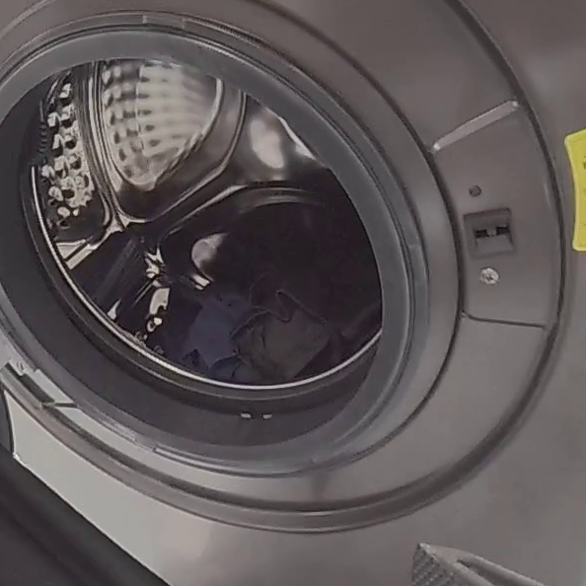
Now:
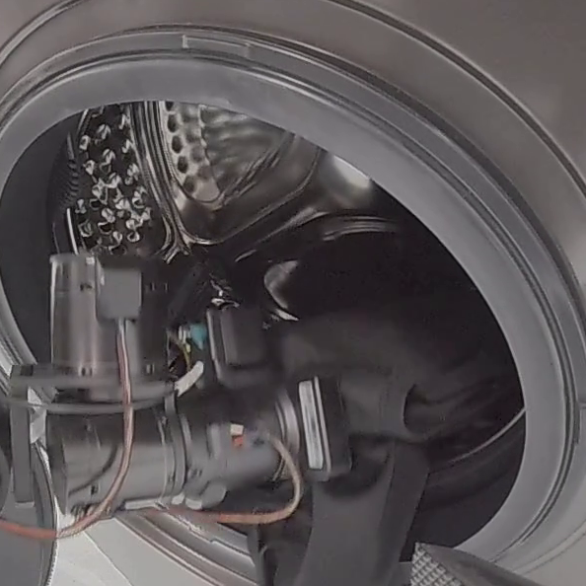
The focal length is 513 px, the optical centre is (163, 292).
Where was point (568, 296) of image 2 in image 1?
[391, 174]
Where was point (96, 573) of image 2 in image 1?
hidden
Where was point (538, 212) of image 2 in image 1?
[363, 119]
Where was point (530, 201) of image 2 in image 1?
[358, 112]
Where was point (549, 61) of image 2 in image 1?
[359, 26]
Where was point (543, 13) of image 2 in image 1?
out of view
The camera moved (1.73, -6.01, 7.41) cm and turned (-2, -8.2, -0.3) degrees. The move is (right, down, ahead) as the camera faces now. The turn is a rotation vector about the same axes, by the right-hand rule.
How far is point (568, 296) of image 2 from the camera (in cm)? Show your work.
In image 1: (391, 174)
Lens distortion: too large to triangulate
Depth: about 12.1 cm
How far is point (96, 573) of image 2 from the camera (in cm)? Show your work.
In image 1: hidden, so can't triangulate
Depth: about 78.6 cm
